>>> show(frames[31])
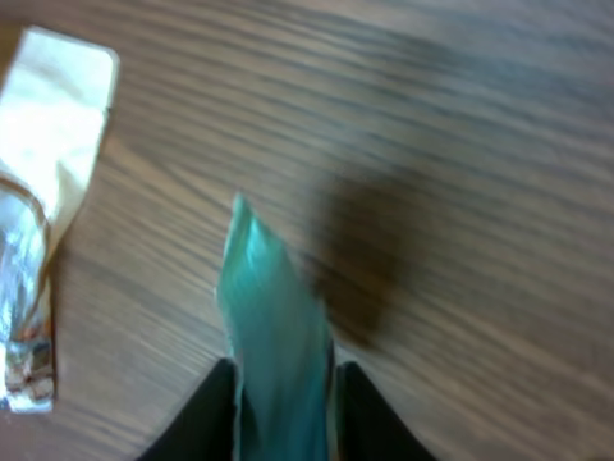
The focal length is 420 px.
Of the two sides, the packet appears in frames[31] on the left.
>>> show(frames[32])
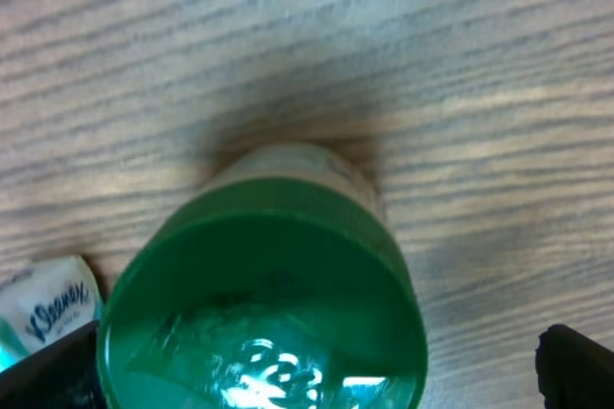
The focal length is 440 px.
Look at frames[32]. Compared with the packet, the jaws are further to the right in the image.
